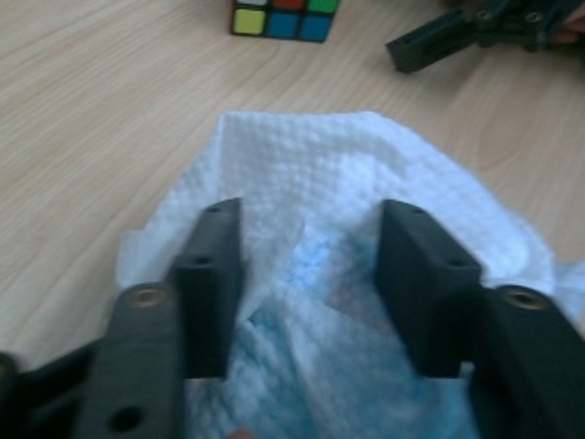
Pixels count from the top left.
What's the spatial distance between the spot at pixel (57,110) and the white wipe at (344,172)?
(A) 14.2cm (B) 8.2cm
(A) 14.2cm
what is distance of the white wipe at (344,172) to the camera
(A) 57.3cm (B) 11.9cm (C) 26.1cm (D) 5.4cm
(B) 11.9cm
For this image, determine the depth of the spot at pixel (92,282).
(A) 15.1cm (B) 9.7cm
(A) 15.1cm
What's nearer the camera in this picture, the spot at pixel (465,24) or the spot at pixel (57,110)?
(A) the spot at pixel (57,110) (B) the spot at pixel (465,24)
(A) the spot at pixel (57,110)
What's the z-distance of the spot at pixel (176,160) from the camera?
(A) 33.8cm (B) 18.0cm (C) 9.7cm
(B) 18.0cm
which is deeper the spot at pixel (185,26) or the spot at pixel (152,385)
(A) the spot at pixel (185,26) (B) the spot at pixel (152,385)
(A) the spot at pixel (185,26)
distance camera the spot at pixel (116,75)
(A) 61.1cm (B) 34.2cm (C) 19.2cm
(C) 19.2cm
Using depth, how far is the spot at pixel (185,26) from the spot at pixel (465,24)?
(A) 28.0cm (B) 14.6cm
(B) 14.6cm
